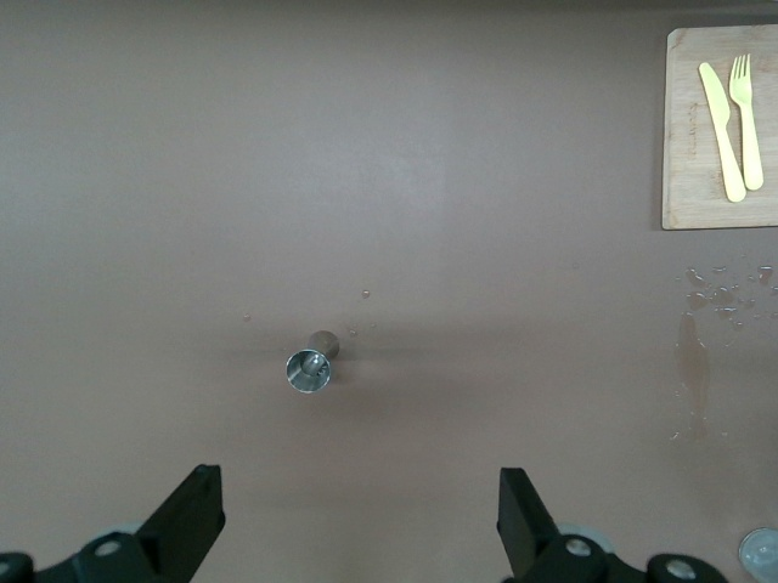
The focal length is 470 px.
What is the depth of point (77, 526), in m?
0.64
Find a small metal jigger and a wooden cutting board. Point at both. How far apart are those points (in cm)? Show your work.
Small metal jigger: pixel (311, 368), depth ≈ 51.7 cm
Wooden cutting board: pixel (699, 182), depth ≈ 57.3 cm
Offset in the image plane ≈ 51.4 cm
Depth offset = 57.3 - 51.7 = 5.6 cm
Straight-line distance = √(offset in the image plane² + depth offset²) = √(51.4² + 5.6²) = 51.7 cm
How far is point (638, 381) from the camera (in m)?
0.63
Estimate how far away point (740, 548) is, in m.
0.66
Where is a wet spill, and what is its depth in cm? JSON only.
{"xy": [695, 364], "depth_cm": 62.5}
